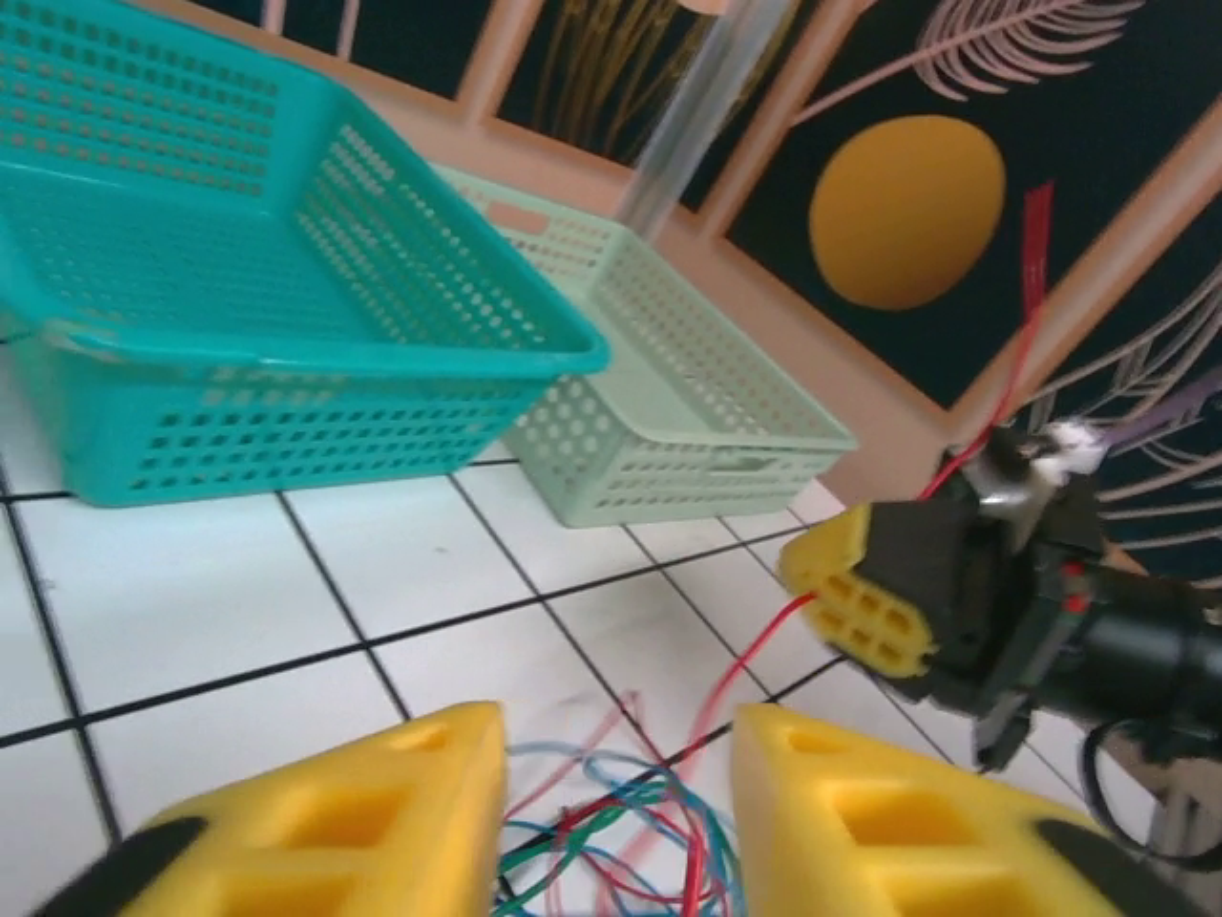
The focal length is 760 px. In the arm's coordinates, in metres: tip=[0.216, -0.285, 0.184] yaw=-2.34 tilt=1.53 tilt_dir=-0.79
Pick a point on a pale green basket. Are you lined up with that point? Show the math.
Pale green basket: pixel (715, 444)
Going straight down, the gripper lands: below the image
Error right in the image ≈ 0.112 m
Error up in the image ≈ 0.317 m
Image right, in the arm's axes = (cos(yaw), sin(yaw)) = (cos(-2.34), sin(-2.34)) = (-0.696, -0.718)
Image up, in the arm's axes = (-sin(yaw), cos(yaw)) = (0.718, -0.696)
Move = error right × image right + error up × image up = 0.112 × (-0.696, -0.718) + 0.317 × (0.718, -0.696) = (0.150, -0.301) m
Goal = tip + move = (0.216, -0.285) + (0.150, -0.301) = (0.366, -0.586) m
Distance to move = √(0.150² + (-0.301)²) = 0.336 m
Lined up (within 0.02 m)? 0.336 ≥ 0.02, so no
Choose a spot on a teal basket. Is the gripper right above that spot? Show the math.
Teal basket: pixel (252, 297)
Going straight down, the gripper lands: below the image
Error right in the image ≈ -0.165 m
Error up in the image ≈ 0.385 m
Image right, in the arm's axes = (cos(yaw), sin(yaw)) = (cos(-2.34), sin(-2.34)) = (-0.696, -0.718)
Image up, in the arm's axes = (-sin(yaw), cos(yaw)) = (0.718, -0.696)
Move = error right × image right + error up × image up = -0.165 × (-0.696, -0.718) + 0.385 × (0.718, -0.696) = (0.391, -0.149) m
Goal = tip + move = (0.216, -0.285) + (0.391, -0.149) = (0.607, -0.434) m
Distance to move = √(0.391² + (-0.149)²) = 0.418 m
Lined up (within 0.02 m)? 0.418 ≥ 0.02, so no
